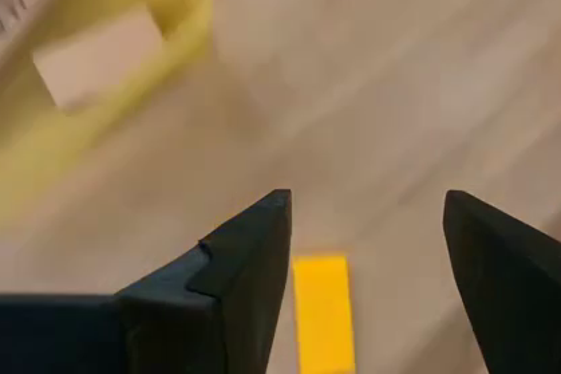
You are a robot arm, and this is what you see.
Suppose an object were set at the exact midpoint of the yellow block at pixel <323, 304> and the small tan block at pixel <85, 65>. Would it show up left of the yellow block at pixel <323, 304> in the image?
Yes
After turning the image a quarter turn counterclockwise, would the yellow block at pixel <323, 304> sit below or above the small tan block at pixel <85, 65>?
Above
If this photo were rotated 180 degrees, which would then sit nearer the top edge, the yellow block at pixel <323, 304> or the small tan block at pixel <85, 65>?
The yellow block
